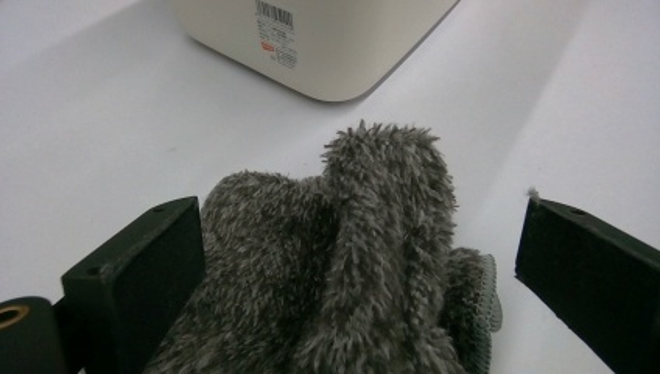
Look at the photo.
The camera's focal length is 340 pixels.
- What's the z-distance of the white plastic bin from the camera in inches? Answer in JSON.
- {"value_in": 7.1}
